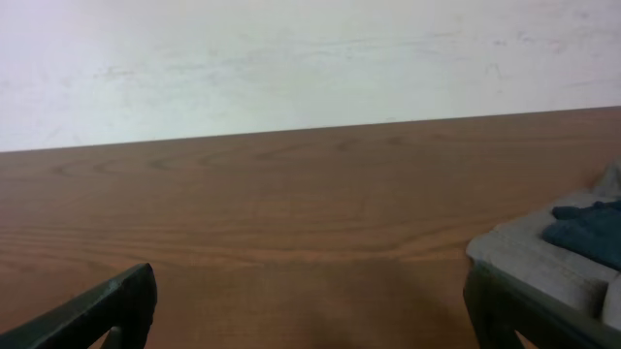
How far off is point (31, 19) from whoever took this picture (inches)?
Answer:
Depth: 21.5 in.
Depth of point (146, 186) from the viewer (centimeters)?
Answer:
I'd say 49.0 cm.
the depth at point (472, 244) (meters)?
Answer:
The camera is 0.311 m from point (472, 244).
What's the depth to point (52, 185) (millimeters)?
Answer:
It's about 525 mm away.
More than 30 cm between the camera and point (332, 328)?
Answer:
No.
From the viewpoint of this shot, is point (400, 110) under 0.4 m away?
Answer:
No.
